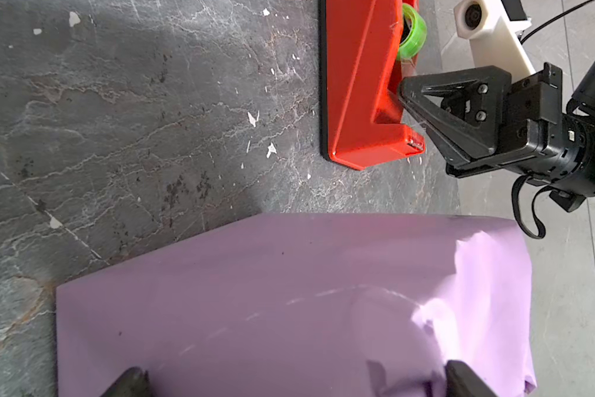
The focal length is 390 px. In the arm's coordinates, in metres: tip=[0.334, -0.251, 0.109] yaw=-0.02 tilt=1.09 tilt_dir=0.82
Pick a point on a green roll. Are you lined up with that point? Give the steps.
Green roll: at (414, 33)
Going straight down, the gripper lands at: (83, 351)
Offset right in the image ≈ 0.185 m
Offset up in the image ≈ 0.193 m
Image right, in the arm's axes = (cos(yaw), sin(yaw)) = (cos(-0.02), sin(-0.02)) = (1.000, -0.020)
Image up, in the arm's axes = (-sin(yaw), cos(yaw)) = (0.020, 1.000)
Move = offset right × image right + offset up × image up = 0.185 × (1.000, -0.020) + 0.193 × (0.020, 1.000) = (0.189, 0.189) m
Goal = tip + move = (0.334, -0.251) + (0.189, 0.189) = (0.523, -0.062) m
Distance to move = √(0.189² + 0.189²) = 0.267 m
Lined up (within 0.02 m)? 0.267 ≥ 0.02, so no
